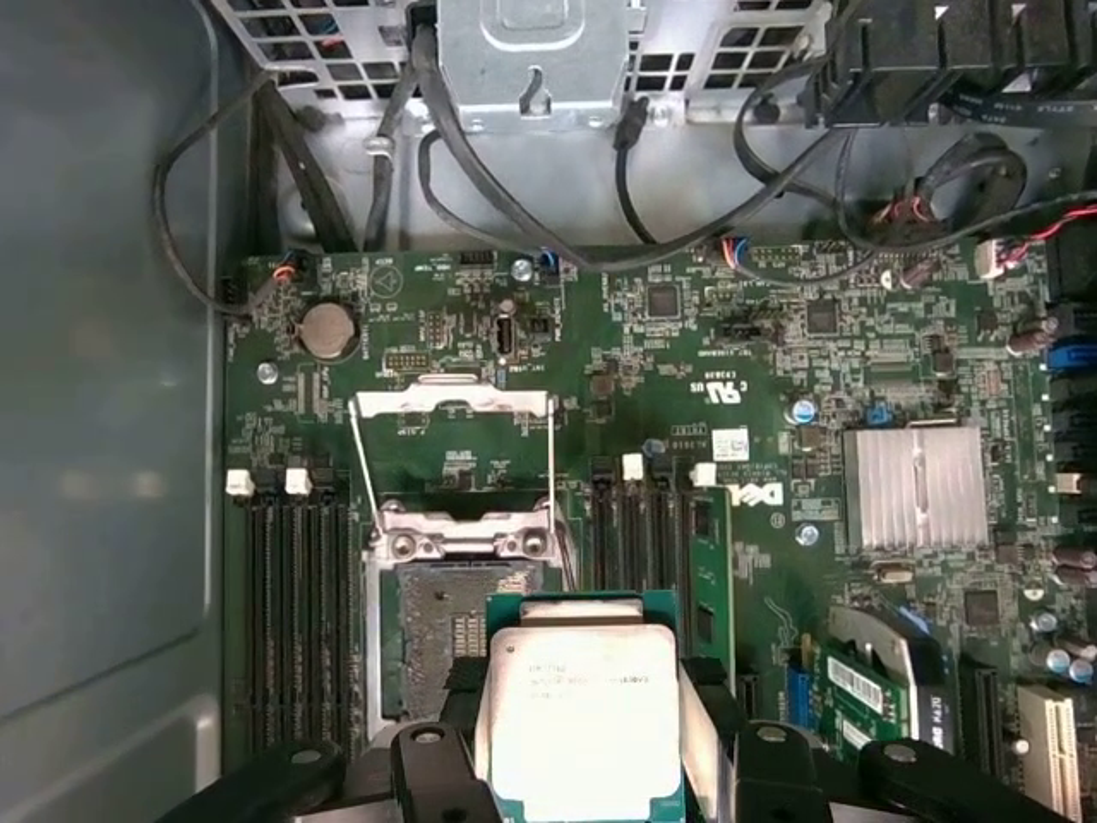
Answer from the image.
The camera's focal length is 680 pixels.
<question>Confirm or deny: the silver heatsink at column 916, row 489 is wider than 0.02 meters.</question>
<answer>Yes.</answer>
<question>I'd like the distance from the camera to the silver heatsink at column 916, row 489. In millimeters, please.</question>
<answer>The camera is 234 millimeters from the silver heatsink at column 916, row 489.</answer>
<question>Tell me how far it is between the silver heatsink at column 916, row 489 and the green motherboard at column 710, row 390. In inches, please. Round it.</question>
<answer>3 inches</answer>
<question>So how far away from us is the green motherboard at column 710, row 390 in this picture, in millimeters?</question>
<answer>Its depth is about 247 millimeters.</answer>
